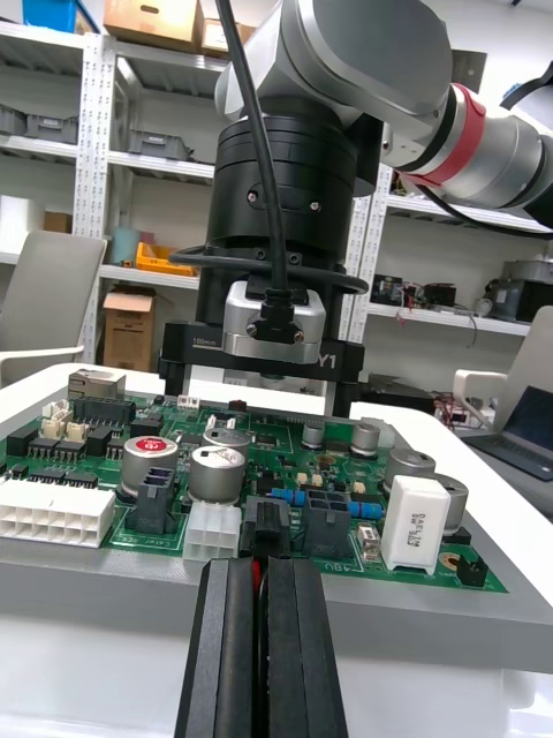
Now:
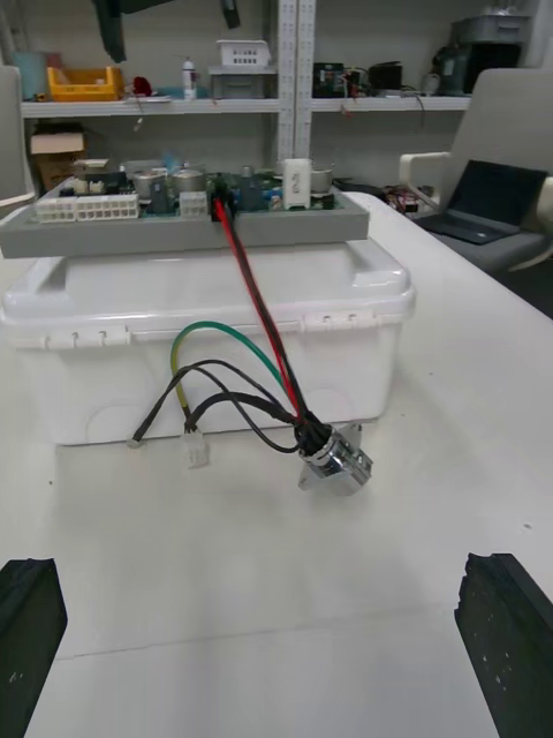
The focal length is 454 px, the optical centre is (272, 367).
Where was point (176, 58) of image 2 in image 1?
hidden
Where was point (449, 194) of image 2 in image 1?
[506, 417]
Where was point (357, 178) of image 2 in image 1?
[406, 379]
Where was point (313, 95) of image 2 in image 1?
[371, 300]
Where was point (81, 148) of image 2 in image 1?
[148, 309]
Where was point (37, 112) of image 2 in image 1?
[119, 275]
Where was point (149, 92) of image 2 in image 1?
hidden
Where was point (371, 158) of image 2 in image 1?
[420, 362]
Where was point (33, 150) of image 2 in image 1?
[106, 304]
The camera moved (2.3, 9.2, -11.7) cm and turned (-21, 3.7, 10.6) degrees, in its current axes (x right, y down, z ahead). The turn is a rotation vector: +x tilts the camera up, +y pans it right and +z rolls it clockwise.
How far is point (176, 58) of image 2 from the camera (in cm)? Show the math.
Match in image 1: hidden, so can't triangulate
Depth ≈ 247.9 cm
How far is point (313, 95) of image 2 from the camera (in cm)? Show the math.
Match in image 1: (371, 300)
Lens distortion: small
With the camera's turn undone = (371, 300) rotated by (21, -3.7, -10.6) degrees = (320, 96)
Disparity in x = 320 - 313 = 7 px, too small to triangulate
Depth ≈ 242.4 cm
